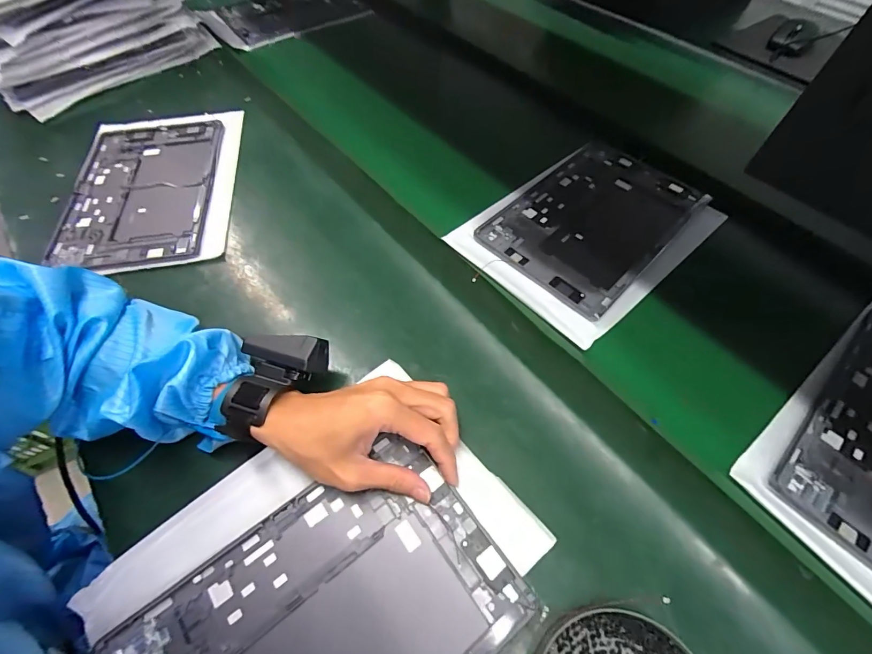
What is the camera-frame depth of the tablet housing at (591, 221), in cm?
47.3
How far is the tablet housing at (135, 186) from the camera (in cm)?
50.4
